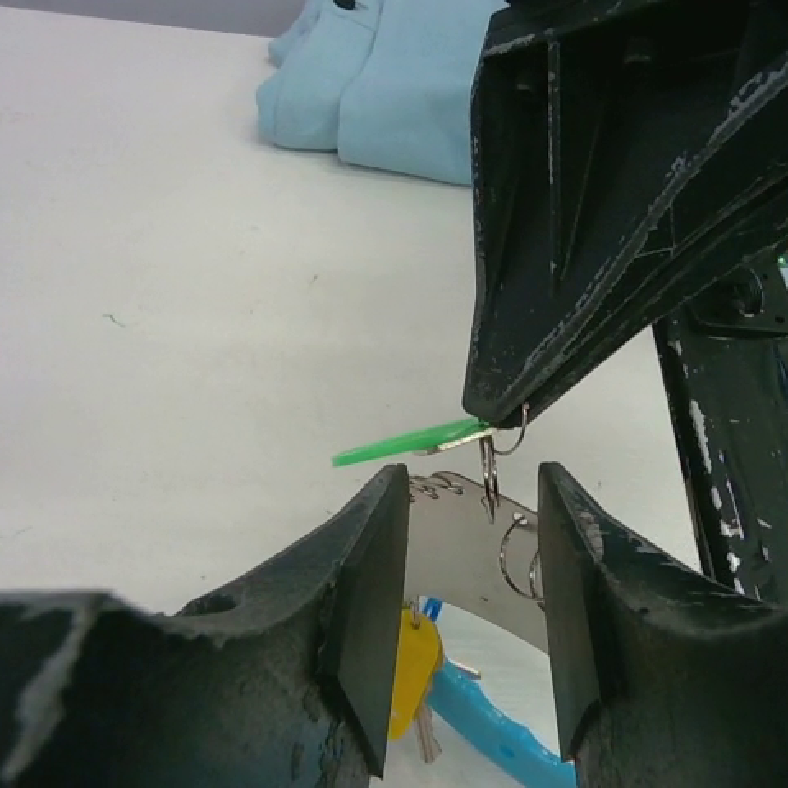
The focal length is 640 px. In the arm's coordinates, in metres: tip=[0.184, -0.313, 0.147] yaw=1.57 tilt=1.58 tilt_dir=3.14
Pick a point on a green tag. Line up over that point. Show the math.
Green tag: at (435, 439)
Going straight down, the gripper lands at: (454, 663)
Error right in the picture ≈ -0.008 m
Error up in the picture ≈ 0.012 m
Picture right, in the arm's axes = (cos(yaw), sin(yaw)) = (cos(1.57), sin(1.57)) = (0.001, 1.000)
Picture up, in the arm's axes = (-sin(yaw), cos(yaw)) = (-1.000, 0.001)
Move = error right × picture right + error up × picture up = -0.008 × (0.001, 1.000) + 0.012 × (-1.000, 0.001) = (-0.012, -0.008) m
New position = tip + move = (0.184, -0.313) + (-0.012, -0.008) = (0.172, -0.321) m
Distance to move = √((-0.012)² + (-0.008)²) = 0.014 m
Lined up before moving (within 0.02 m)? 0.014 < 0.02, so yes
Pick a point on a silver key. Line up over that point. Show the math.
Silver key: at (429, 746)
Going straight down, the gripper lands at: (454, 663)
Error right in the picture ≈ -0.008 m
Error up in the picture ≈ -0.032 m
Picture right, in the arm's axes = (cos(yaw), sin(yaw)) = (cos(1.57), sin(1.57)) = (0.001, 1.000)
Picture up, in the arm's axes = (-sin(yaw), cos(yaw)) = (-1.000, 0.001)
Move = error right × picture right + error up × picture up = -0.008 × (0.001, 1.000) + (-0.032) × (-1.000, 0.001) = (0.032, -0.008) m
New position = tip + move = (0.184, -0.313) + (0.032, -0.008) = (0.216, -0.321) m
Distance to move = √(0.032² + (-0.008)²) = 0.033 m
Lined up before moving (within 0.02 m)? 0.033 ≥ 0.02, so no
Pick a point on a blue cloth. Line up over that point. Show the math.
Blue cloth: at (370, 86)
Going straight down, the gripper lands at: (454, 663)
Error right in the picture ≈ -0.065 m
Error up in the picture ≈ 0.371 m
Picture right, in the arm's axes = (cos(yaw), sin(yaw)) = (cos(1.57), sin(1.57)) = (0.001, 1.000)
Picture up, in the arm's axes = (-sin(yaw), cos(yaw)) = (-1.000, 0.001)
Move = error right × picture right + error up × picture up = -0.065 × (0.001, 1.000) + 0.371 × (-1.000, 0.001) = (-0.371, -0.065) m
New position = tip + move = (0.184, -0.313) + (-0.371, -0.065) = (-0.187, -0.378) m
Distance to move = √((-0.371)² + (-0.065)²) = 0.377 m
Lined up before moving (within 0.02 m)? 0.377 ≥ 0.02, so no
